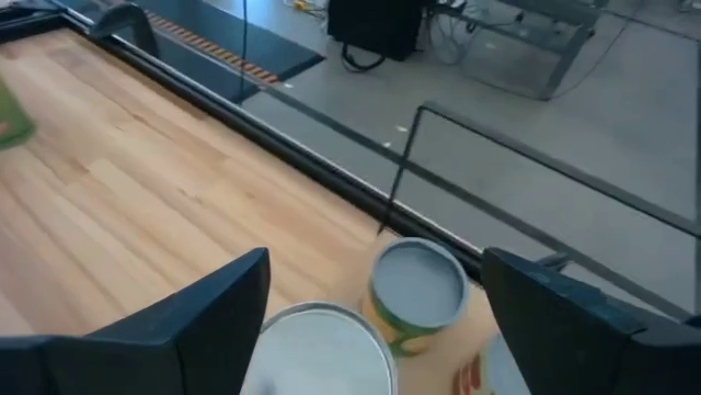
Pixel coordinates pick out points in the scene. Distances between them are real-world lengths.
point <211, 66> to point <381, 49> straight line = 109 cm.
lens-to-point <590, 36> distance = 303 cm.
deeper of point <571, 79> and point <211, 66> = Point <571, 79>.
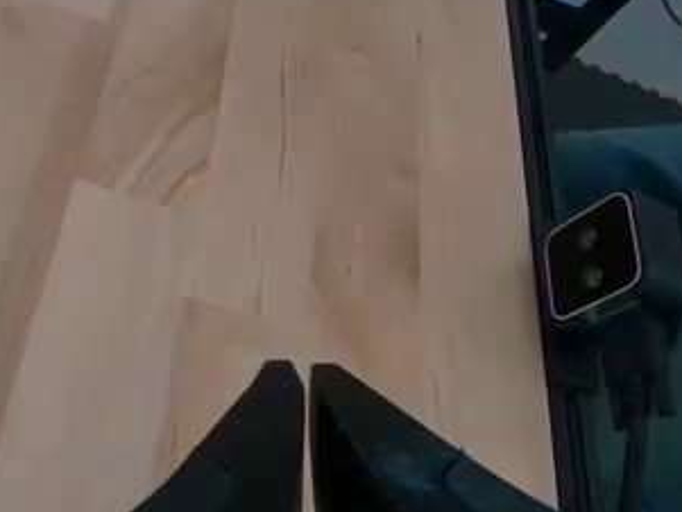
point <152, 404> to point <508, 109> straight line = 24 cm.
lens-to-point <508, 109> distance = 39 cm.
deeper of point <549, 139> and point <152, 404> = Point <549, 139>.
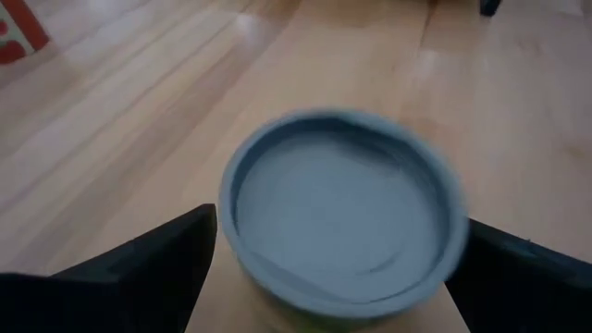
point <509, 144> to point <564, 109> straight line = 6 cm.
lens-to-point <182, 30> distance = 25 cm.
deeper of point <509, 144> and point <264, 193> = Point <509, 144>.
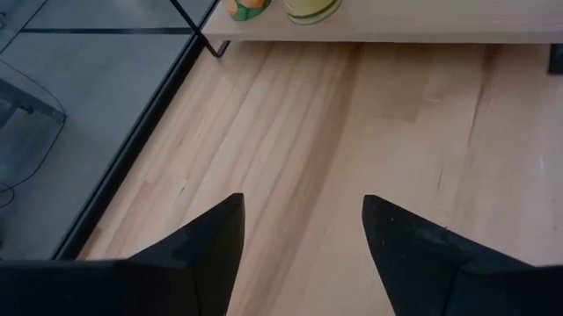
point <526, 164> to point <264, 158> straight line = 24 cm.
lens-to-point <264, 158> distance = 32 cm.
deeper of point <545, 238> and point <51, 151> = Point <51, 151>.
